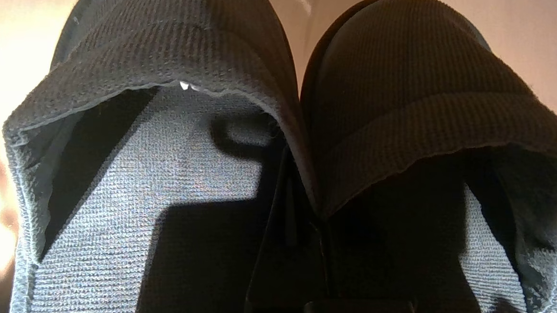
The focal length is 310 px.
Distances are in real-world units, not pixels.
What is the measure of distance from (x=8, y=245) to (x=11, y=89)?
22.5cm

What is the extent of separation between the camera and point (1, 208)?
0.397m

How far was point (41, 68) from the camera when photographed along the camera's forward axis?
32.4 centimetres

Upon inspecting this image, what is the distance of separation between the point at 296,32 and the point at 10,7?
10.93 inches

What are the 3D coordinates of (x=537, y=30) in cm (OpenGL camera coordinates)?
(23.3, 11.4, -27.1)

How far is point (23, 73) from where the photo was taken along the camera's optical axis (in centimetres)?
32.7

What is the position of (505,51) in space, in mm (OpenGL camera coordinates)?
(211, 98, -279)

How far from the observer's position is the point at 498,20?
10.65 inches

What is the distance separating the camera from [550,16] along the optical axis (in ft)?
0.872

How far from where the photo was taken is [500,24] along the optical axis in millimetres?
272

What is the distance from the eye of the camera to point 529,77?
0.937ft

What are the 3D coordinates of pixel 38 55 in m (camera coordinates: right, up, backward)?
(-0.244, 0.103, -0.319)

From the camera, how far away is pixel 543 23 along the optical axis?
0.880 feet

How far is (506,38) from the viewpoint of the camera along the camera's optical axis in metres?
0.276
